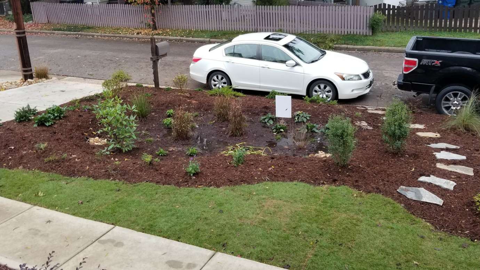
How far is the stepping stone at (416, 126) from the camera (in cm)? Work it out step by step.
Edge pixels: (410, 126), (425, 126)
Actual size ≈ 29.2 cm
Apparent size = 425 − 410 = 15 px
Focal length ≈ 440 px
Distance from the camera = focal length × actual size ÷ apparent size = 440 × 29.2 ÷ 15 = 856.5 cm
